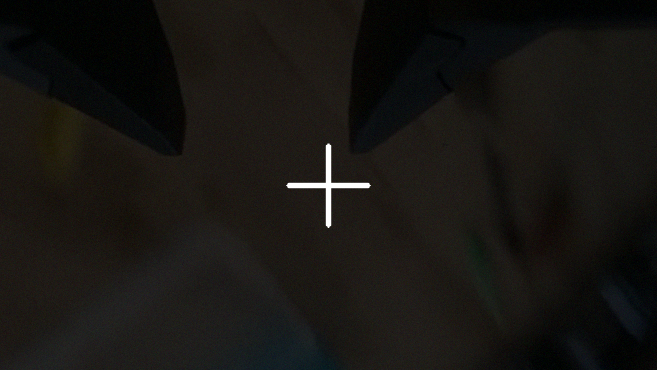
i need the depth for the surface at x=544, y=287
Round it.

~22 inches.

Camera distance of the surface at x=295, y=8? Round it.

~9 inches.

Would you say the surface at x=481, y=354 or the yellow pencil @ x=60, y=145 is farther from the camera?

The surface at x=481, y=354.

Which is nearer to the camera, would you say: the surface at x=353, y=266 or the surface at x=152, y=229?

The surface at x=152, y=229.

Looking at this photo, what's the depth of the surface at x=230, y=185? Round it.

~10 inches.

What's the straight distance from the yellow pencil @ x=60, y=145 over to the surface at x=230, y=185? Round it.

~4 inches.

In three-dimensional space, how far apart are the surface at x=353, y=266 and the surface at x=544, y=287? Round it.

~12 inches.

